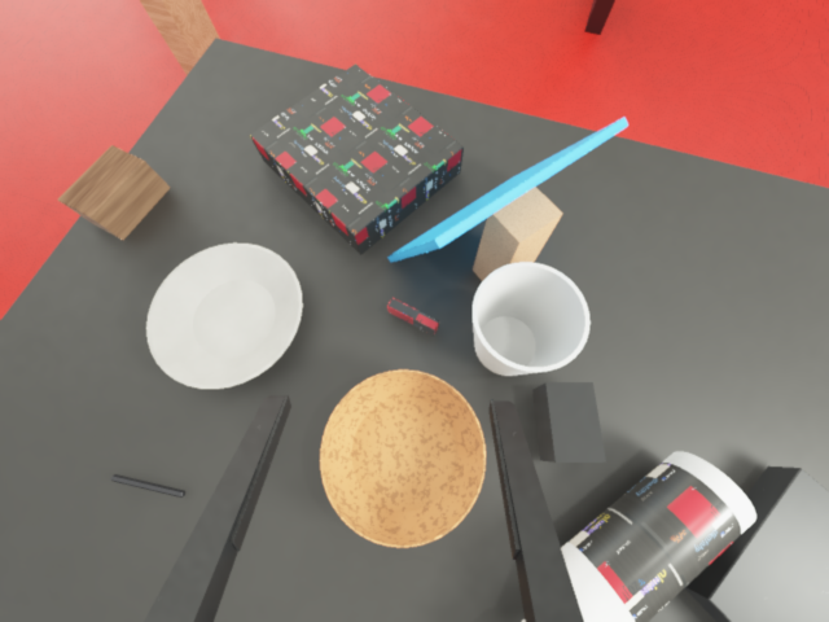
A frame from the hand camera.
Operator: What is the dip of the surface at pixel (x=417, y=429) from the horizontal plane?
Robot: ~0°.
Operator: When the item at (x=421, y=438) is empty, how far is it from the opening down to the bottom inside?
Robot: ~3.9 centimetres.
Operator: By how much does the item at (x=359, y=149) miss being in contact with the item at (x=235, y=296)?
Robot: ~6.3 centimetres.
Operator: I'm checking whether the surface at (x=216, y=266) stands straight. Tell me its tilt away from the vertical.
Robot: ~56°.
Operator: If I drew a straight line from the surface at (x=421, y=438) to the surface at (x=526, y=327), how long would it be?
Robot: ~14.5 centimetres.
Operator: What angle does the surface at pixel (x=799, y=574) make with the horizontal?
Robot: ~0°.
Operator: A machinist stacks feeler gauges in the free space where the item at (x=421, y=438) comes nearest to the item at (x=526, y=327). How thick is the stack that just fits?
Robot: ~3.6 centimetres.
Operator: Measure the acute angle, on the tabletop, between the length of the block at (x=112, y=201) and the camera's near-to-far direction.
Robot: ~31°.
